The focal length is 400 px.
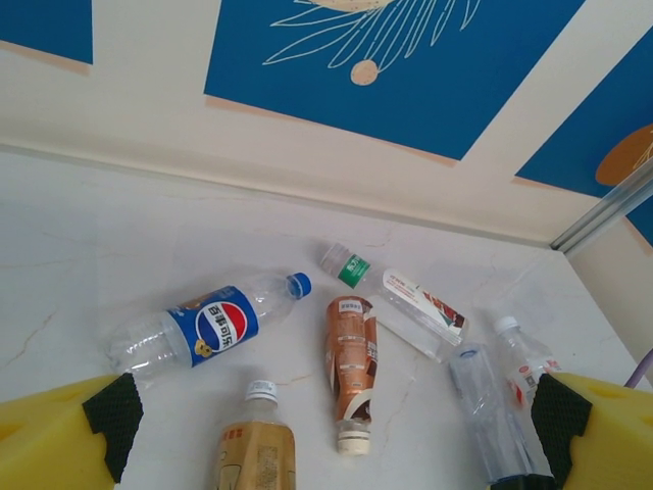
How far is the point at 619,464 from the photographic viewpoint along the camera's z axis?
6.6 cm

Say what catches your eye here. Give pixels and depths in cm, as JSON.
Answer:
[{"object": "blue-labelled cola bottle", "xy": [209, 326], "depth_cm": 38.5}]

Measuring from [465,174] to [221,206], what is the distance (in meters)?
0.41

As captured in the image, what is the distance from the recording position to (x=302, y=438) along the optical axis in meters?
0.40

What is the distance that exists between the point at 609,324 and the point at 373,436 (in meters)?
0.59

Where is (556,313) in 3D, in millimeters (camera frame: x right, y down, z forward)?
(411, 124, 714)

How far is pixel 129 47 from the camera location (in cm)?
44.8

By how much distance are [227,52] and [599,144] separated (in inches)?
25.05

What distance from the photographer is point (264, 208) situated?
0.60m

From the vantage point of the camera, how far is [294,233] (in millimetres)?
589

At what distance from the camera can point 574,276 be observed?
824 mm

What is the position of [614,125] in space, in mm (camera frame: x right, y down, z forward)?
(481, -200, 664)

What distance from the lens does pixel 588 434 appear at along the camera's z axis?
74 mm

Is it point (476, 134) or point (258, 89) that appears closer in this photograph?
point (258, 89)

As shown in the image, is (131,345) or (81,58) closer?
(131,345)

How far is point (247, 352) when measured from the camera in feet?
1.45

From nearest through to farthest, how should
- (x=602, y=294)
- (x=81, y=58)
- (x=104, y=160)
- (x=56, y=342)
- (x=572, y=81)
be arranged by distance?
(x=56, y=342) → (x=81, y=58) → (x=104, y=160) → (x=572, y=81) → (x=602, y=294)

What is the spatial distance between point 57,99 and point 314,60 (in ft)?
1.03
